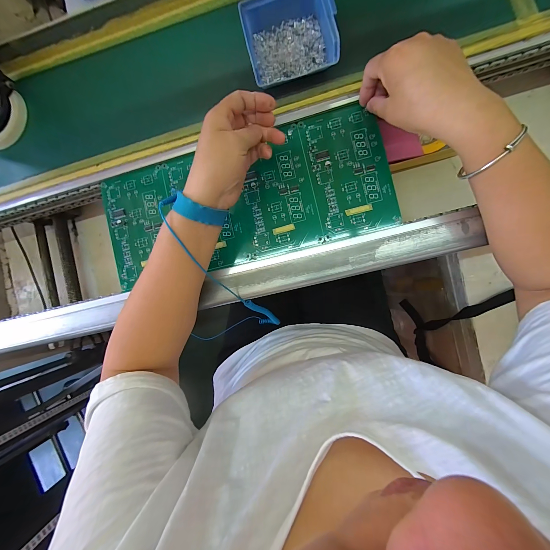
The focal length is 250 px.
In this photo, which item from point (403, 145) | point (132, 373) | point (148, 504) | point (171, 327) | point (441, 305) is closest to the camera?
point (148, 504)

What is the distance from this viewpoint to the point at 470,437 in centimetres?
20.4

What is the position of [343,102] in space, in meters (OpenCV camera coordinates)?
(0.092, -0.232, 0.334)

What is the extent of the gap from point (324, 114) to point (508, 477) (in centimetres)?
40.8

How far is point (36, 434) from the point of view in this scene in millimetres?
842

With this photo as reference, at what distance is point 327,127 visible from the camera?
0.34 metres

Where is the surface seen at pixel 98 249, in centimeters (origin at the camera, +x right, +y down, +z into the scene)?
(-36.3, -5.2, 51.0)

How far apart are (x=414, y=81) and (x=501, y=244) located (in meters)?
0.20

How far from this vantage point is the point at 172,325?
0.32m

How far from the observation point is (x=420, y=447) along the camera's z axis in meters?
0.20

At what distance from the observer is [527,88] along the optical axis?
42.7 cm

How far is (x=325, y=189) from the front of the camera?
33.6cm

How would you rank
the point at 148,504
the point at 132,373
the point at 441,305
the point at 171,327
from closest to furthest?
the point at 148,504
the point at 132,373
the point at 171,327
the point at 441,305

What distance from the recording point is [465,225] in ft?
0.99

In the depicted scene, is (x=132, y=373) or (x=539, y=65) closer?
(x=132, y=373)

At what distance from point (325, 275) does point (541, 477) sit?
0.23 metres

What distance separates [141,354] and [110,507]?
150mm

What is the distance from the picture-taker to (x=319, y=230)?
0.34 metres

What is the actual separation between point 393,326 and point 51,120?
113.9cm

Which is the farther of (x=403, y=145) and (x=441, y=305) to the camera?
(x=441, y=305)

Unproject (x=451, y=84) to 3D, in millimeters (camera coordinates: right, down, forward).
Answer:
(162, -175, 227)

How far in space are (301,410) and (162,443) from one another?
0.14 metres

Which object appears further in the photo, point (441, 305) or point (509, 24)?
point (441, 305)
